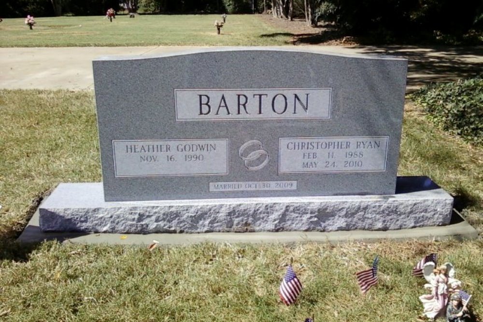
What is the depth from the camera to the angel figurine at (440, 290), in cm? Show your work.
Opposite edges: (433, 261), (433, 319)
Physical span across the view ≈ 33.0 cm
Span in the image = 319 - 261 = 58 px
Focal length ≈ 470 px
Distance from the camera = focal length * physical span / span in the image = 470 * 33.0 / 58 = 267.4 cm
